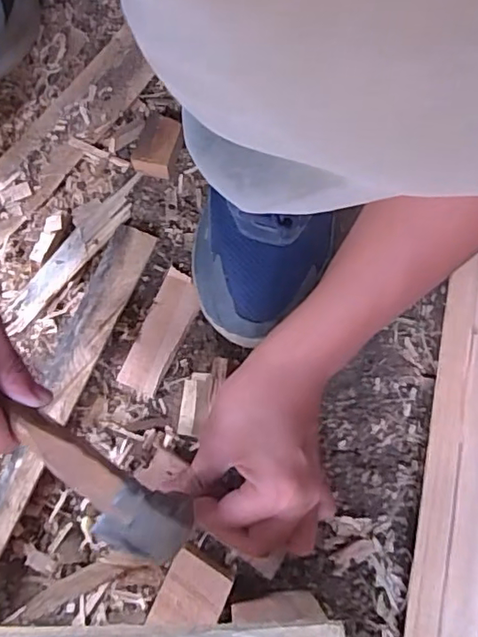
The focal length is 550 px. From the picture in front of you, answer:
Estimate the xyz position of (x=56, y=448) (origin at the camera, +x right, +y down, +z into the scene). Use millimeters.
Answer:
(-103, 71, 312)

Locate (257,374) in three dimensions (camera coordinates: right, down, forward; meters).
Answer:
(0.010, 0.034, 0.366)

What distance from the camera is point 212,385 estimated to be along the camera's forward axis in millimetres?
430

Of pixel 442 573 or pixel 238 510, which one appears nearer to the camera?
pixel 238 510

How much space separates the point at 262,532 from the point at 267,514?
2.6cm

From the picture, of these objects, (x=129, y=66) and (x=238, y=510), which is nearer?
(x=238, y=510)

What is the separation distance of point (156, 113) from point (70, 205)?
0.116 meters

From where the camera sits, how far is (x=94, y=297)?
435 mm

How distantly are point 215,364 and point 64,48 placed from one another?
1.105ft

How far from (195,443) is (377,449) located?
0.137 metres

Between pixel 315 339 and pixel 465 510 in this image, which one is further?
pixel 465 510

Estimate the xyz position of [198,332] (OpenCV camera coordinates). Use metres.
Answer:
(-0.034, 0.010, 0.454)

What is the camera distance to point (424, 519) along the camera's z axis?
425 mm

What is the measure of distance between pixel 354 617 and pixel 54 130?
1.460 feet

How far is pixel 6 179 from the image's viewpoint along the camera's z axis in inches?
18.17

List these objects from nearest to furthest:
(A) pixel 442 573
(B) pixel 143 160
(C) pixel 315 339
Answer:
1. (C) pixel 315 339
2. (A) pixel 442 573
3. (B) pixel 143 160

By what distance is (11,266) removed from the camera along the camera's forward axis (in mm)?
449

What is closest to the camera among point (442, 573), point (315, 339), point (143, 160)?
point (315, 339)

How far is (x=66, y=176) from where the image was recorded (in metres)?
0.469

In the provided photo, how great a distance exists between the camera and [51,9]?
1.653ft

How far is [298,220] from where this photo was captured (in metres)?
0.420

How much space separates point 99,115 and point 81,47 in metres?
0.090

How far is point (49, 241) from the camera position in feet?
1.497
